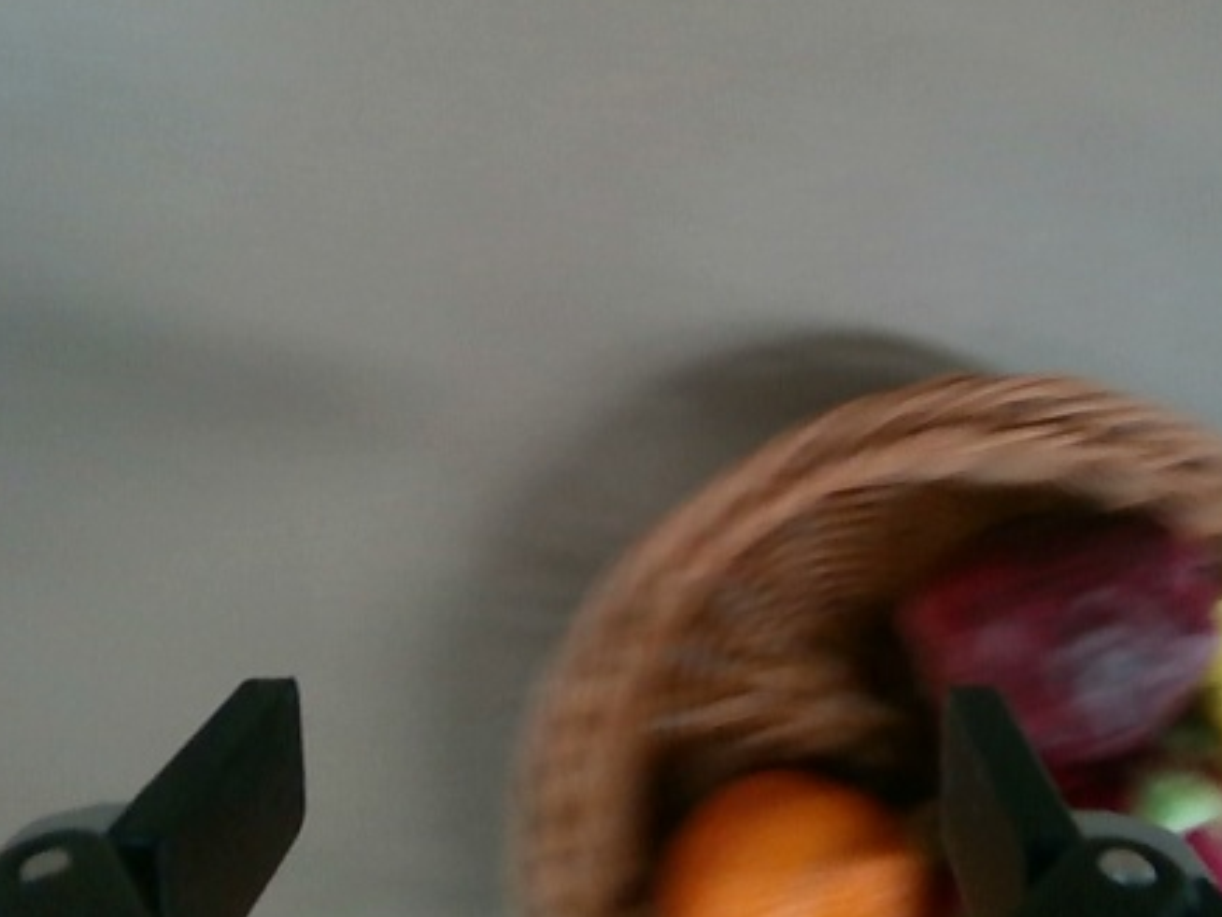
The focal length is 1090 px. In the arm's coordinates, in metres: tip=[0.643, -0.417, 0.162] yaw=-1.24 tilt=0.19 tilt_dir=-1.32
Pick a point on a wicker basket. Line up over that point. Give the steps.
Wicker basket: at (727, 651)
Where the gripper would land: (553, 487)
Gap right in the image ~ 0.048 m
Gap up in the image ~ -0.046 m
Image right, in the arm's axes = (cos(yaw), sin(yaw)) = (cos(-1.24), sin(-1.24)) = (0.325, -0.946)
Image up, in the arm's axes = (-sin(yaw), cos(yaw)) = (0.946, 0.325)
Move = gap right * image right + gap up * image up = 0.048 * (0.325, -0.946) + (-0.046) * (0.946, 0.325) = (-0.028, -0.060) m
New position = tip + move = (0.643, -0.417) + (-0.028, -0.060) = (0.615, -0.477) m
Length of the move = sqrt((-0.028)**2 + (-0.060)**2) = 0.066 m
Already lined up (within 0.02 m)? 0.066 >= 0.02, so no
